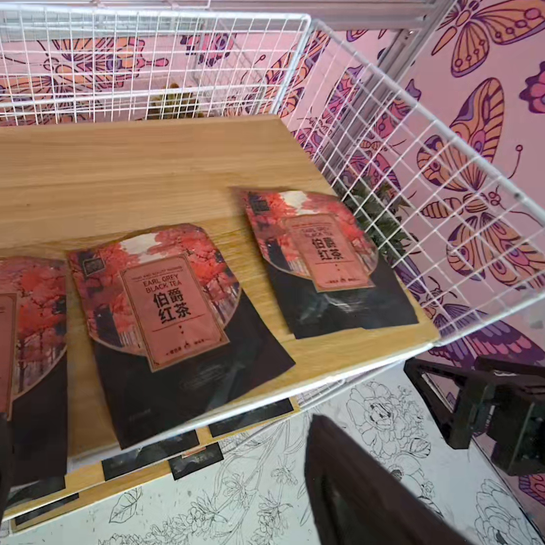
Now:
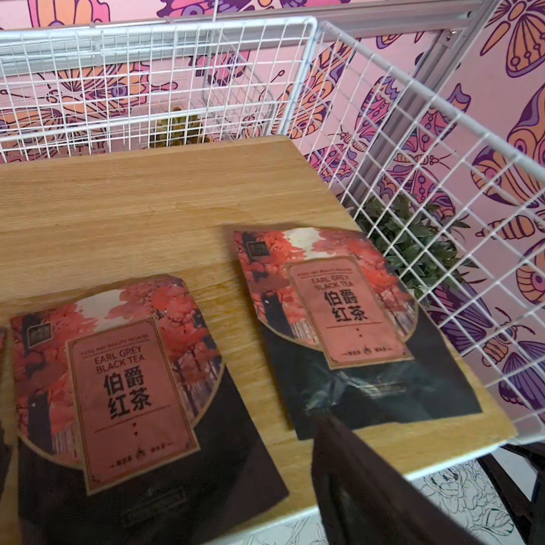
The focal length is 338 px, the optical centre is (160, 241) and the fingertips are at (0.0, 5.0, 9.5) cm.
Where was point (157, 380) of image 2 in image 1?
[193, 298]
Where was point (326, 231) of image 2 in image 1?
[311, 194]
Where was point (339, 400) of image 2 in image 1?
[323, 313]
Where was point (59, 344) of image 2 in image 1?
[112, 272]
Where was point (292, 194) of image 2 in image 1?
[284, 164]
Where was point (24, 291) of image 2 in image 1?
[74, 232]
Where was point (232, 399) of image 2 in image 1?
[250, 311]
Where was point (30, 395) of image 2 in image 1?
[95, 309]
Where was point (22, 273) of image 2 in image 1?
[70, 218]
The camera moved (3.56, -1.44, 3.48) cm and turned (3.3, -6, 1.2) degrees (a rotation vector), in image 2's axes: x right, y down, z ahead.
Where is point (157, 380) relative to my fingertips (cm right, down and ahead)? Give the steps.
In image 1: (193, 298)
Lens distortion: small
With the camera's turn undone = (193, 298) rotated by (-3.3, 6, -1.2) degrees = (231, 318)
Disparity in x = 231 - 157 = 74 px
Pixels from centre = 231 - 160 = 71 px
Depth = (focal length · move right - pixels from centre · move ahead) / disparity = (338 · 3.56 - 71 · 3.48) / 74 = (1203.28 - 247.08) / 74 = 956.2 / 74 = 12.9 cm
Right of the camera ≈ -0.1 cm
Down from the camera ≈ 5.0 cm
From the fingertips = (right, down, depth) - fingertips = (-0.1, 5.0, 12.9) - (0.0, 5.0, 9.5) = (-0.1, 0.0, 3.4) cm
Between the fingers? no
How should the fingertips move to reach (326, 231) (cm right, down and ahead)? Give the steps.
In image 1: (311, 194)
Lens distortion: small
With the camera's turn undone = (311, 194) rotated by (-3.3, 6, -1.2) degrees = (354, 208)
Disparity in x = 354 - 326 = 28 px
Pixels from centre = 354 - 160 = 194 px
Depth = (focal length · move right - pixels from centre · move ahead) / disparity = (338 · 3.56 - 194 · 3.48) / 28 = (1203.28 - 675.12) / 28 = 528.16 / 28 = 18.9 cm
Right of the camera = (x - centre x) · depth / focal length = (326 - 160) · 18.9 / 338 = 9.3 cm
Down from the camera = (y - centre y) · depth / focal length = (231 - 241) · 18.9 / 338 = -0.6 cm
From the fingertips = (right, down, depth) - fingertips = (9.3, -0.6, 18.9) - (0.0, 5.0, 9.5) = (9.3, -5.6, 9.4) cm
Between the fingers? no
